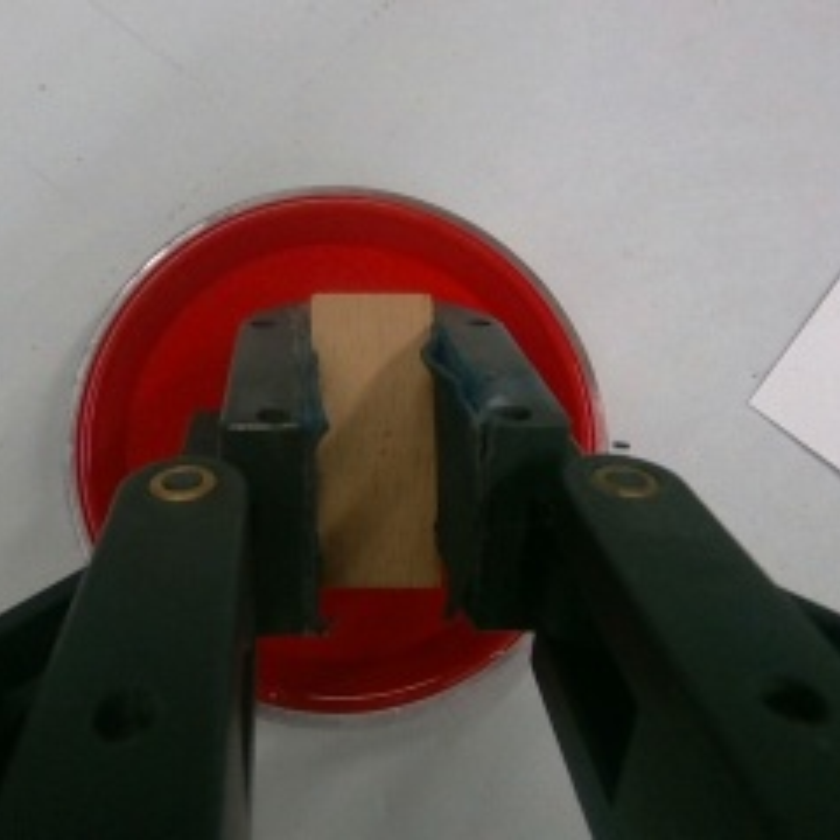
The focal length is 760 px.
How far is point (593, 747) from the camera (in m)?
0.072
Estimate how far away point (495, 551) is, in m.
0.085
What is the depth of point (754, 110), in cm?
13.4
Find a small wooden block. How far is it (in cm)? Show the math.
Position in the image: (369, 327)
Edge pixels: (372, 294), (379, 584)
Span in pixels = sqrt((379 - 372)^2 + (584 - 294)^2) = 290 px
True span ≈ 3.9 cm
Distance = focal length * true span / span in pixels = 760 * 3.9 / 290 = 10.2 cm
